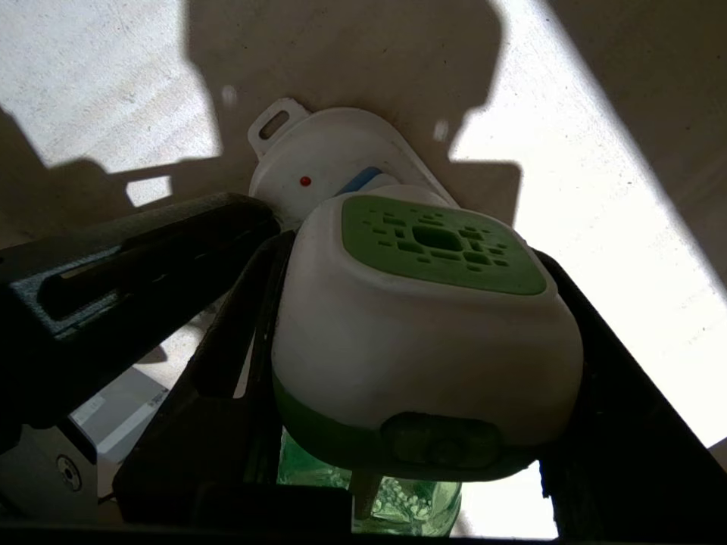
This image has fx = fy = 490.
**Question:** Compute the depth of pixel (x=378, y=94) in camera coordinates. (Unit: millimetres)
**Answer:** Approximately 153 mm.

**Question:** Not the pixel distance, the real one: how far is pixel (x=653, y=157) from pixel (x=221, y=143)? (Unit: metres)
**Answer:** Approximately 0.149 m.

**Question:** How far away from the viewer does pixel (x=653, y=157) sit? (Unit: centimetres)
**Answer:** Approximately 17.2 cm.

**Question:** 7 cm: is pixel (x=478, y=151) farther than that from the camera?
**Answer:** Yep.

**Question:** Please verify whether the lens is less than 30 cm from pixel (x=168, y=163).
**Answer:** Yep.

